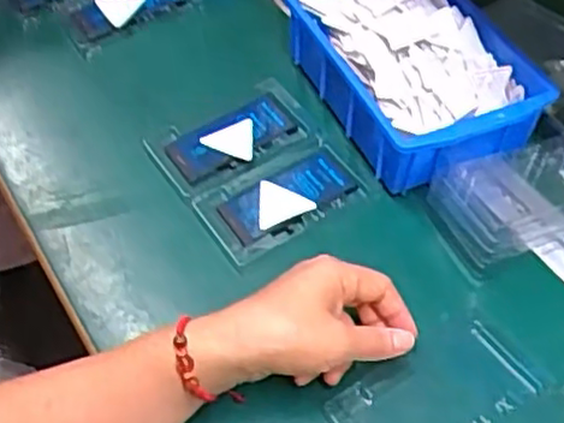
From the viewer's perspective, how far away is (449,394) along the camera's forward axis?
1.577ft

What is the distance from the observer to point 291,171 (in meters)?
0.584

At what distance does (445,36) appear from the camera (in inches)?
23.30

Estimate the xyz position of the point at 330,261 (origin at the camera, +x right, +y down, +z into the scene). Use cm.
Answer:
(2.9, 3.1, 47.1)

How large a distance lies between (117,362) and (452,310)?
8.76 inches

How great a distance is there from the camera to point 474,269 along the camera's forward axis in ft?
1.768

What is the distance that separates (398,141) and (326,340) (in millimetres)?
169

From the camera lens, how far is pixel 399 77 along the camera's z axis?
0.585 metres

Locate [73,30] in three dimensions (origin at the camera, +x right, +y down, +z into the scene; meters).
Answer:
(-0.195, -0.169, 0.710)

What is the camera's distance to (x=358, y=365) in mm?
480

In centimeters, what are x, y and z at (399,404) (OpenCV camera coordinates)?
(7.4, 12.1, 48.6)

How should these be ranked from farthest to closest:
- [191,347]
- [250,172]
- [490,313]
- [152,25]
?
1. [152,25]
2. [250,172]
3. [490,313]
4. [191,347]

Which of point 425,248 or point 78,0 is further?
point 78,0

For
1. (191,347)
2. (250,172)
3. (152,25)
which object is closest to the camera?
(191,347)

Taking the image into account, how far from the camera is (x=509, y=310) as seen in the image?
0.532 meters

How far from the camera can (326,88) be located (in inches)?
24.40

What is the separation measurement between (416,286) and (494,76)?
177 millimetres

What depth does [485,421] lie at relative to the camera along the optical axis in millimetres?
467

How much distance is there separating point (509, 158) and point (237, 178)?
0.205 m

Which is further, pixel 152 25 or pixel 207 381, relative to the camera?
pixel 152 25

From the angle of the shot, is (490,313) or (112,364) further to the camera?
(490,313)

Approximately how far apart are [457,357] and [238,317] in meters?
0.150

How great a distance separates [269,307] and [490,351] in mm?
150
